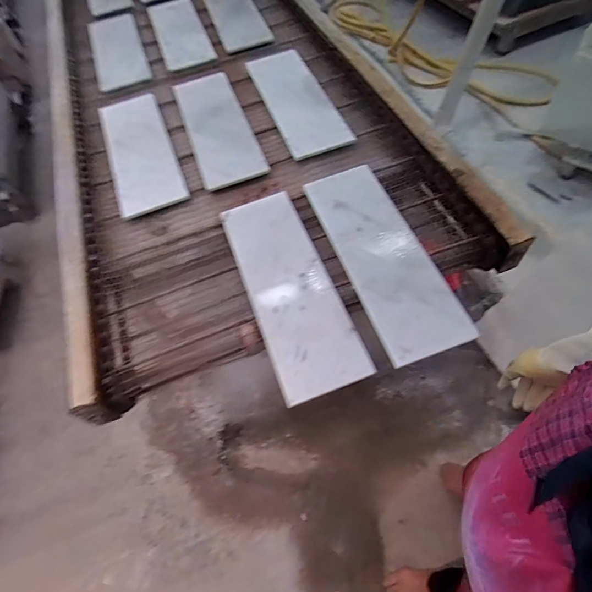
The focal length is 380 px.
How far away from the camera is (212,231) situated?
0.884 metres

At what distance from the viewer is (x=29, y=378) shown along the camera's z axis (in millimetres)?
1652

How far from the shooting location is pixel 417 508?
3.909 ft

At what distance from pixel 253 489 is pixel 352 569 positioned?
38.0 centimetres

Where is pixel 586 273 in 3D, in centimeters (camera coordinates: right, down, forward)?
(110.8, -8.7, 146.9)

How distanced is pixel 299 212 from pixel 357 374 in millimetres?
433

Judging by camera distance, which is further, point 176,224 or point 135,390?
point 176,224

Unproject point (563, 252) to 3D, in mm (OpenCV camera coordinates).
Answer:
(995, -161, 1432)

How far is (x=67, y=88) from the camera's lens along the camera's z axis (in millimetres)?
1335

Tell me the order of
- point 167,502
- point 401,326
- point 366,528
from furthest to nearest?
point 167,502, point 366,528, point 401,326

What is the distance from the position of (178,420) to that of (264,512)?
1.504ft

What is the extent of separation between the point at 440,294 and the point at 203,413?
3.459ft

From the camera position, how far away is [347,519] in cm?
120.3

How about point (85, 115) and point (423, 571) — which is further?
point (85, 115)

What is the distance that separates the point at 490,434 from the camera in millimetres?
1274

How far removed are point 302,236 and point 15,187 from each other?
223.0 cm

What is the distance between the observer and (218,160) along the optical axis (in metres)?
1.027

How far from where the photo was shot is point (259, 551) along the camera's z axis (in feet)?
3.930

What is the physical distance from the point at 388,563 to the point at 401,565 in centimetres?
4.3

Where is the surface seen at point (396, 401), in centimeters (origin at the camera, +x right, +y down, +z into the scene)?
(35.4, 37.2, 135.0)

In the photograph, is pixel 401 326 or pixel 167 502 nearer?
pixel 401 326

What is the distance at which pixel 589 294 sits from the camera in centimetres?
148.6

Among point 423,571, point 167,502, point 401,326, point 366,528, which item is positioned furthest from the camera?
point 167,502
